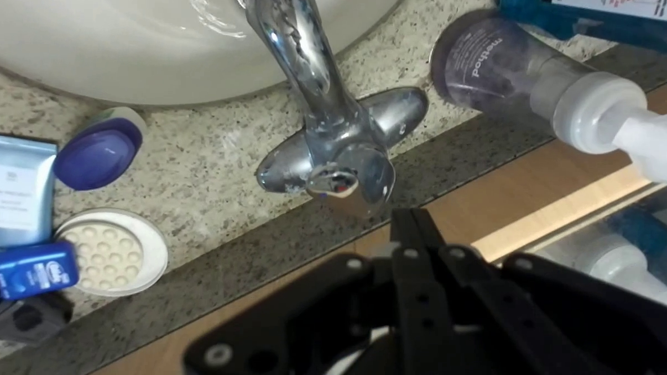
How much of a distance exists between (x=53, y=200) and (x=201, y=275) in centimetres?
12.9

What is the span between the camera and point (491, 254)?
259 mm

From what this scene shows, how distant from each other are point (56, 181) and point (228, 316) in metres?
0.169

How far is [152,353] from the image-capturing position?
30.9 cm

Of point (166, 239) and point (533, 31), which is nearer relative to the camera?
point (533, 31)

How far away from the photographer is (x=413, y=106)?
1.121ft

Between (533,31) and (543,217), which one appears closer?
(543,217)

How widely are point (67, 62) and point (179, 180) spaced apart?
11.5cm

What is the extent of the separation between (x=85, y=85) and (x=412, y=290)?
0.306 m

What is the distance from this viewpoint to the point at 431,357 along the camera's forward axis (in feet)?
0.247

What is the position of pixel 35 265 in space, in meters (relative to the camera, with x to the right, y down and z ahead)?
(-0.225, 0.059, 0.307)

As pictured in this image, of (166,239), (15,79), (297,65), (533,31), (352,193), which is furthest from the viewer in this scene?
(166,239)

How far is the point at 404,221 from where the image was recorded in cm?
15.3

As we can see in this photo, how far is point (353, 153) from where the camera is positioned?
0.276 m

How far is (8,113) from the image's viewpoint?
28.7cm

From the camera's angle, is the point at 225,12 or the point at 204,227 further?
the point at 204,227

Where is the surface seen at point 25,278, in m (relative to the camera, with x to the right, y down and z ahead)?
(-0.232, 0.068, 0.306)

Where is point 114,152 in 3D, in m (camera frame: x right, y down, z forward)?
(-0.141, -0.022, 0.262)

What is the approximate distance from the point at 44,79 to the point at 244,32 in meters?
0.145

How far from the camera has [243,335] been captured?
9.0 centimetres

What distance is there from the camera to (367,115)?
0.311m

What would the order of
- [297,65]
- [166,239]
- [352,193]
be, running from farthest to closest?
[166,239] > [297,65] > [352,193]

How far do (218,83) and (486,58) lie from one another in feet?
0.669
